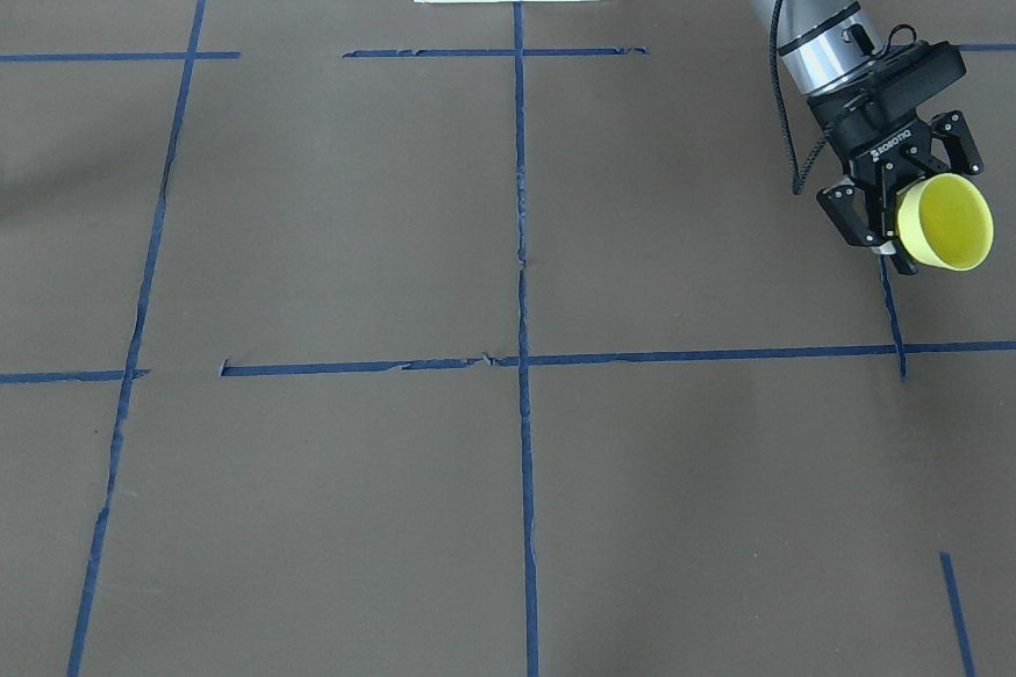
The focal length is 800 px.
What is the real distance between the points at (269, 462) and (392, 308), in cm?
19.3
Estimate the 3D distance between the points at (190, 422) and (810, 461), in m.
0.620
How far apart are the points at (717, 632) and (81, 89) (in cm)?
92.3
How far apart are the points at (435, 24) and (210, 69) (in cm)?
27.3
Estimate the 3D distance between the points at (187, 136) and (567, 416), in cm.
54.4
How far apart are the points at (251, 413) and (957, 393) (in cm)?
72.5
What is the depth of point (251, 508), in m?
0.762
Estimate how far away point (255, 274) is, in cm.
85.7
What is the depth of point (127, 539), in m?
0.751
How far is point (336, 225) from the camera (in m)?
0.889
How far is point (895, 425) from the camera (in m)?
0.824
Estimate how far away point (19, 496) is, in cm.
75.7
